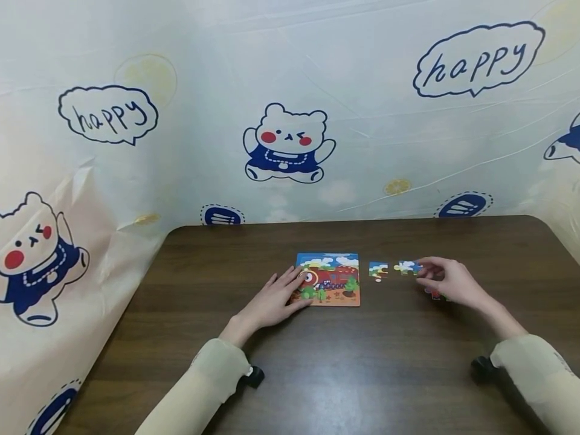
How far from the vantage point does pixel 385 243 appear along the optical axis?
2.307ft

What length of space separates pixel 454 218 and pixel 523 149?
25.6cm

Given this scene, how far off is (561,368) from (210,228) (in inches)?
31.59

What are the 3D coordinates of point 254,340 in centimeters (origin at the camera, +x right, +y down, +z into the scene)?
(-6.9, 27.2, 57.6)

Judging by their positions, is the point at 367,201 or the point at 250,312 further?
the point at 367,201

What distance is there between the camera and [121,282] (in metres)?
0.683

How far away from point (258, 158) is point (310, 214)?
239 millimetres

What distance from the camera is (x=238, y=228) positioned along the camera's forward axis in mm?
839

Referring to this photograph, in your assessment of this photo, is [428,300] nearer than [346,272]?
Yes

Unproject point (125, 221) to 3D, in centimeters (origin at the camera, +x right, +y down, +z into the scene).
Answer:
(-39.1, 0.9, 72.2)

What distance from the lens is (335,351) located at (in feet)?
1.744

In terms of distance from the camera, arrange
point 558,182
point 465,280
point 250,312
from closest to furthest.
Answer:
point 465,280, point 250,312, point 558,182

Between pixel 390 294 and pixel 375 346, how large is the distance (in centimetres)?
12.5

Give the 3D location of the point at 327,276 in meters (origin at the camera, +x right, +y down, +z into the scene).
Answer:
(0.087, 0.149, 0.647)

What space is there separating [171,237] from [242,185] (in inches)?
12.17

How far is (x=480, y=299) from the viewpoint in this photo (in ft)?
1.434

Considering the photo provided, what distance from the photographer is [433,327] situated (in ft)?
1.774

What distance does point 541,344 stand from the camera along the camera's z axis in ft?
1.218

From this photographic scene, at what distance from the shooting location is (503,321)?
41.0 centimetres

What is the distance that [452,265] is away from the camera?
0.497 meters

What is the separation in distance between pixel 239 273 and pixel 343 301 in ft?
0.849

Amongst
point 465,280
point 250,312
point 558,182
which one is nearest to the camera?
point 465,280

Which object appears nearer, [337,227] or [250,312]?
[250,312]
